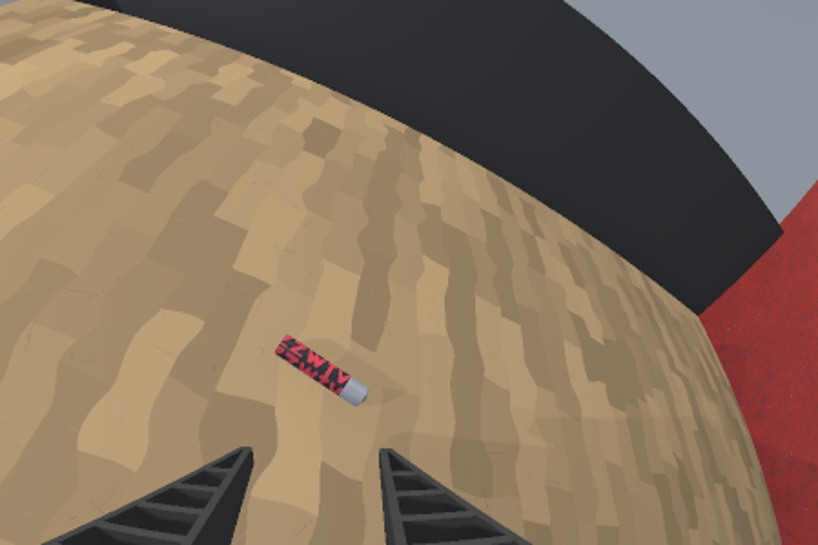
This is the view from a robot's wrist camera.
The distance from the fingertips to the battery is 0.06 meters.
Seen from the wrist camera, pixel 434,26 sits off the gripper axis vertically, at 0.28 meters up.
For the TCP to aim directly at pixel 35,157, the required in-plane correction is 0.18 meters to the left and 0.12 meters up.
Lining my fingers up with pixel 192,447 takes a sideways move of 0.05 meters to the left.
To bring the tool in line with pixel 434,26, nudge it right.
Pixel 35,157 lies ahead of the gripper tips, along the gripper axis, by 0.09 meters.
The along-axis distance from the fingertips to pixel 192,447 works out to 0.02 meters.
